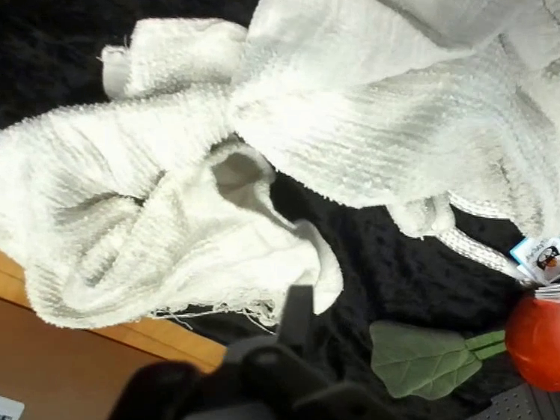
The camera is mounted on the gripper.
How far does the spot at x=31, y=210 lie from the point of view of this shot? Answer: Along the camera's viewing axis, the spot at x=31, y=210 is 0.329 metres out.
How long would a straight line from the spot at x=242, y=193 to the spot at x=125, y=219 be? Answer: The actual distance between the spot at x=242, y=193 and the spot at x=125, y=219 is close to 0.081 metres.
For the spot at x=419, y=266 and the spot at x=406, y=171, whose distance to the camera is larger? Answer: Given the spot at x=419, y=266 and the spot at x=406, y=171, the farther one from the lens is the spot at x=419, y=266.
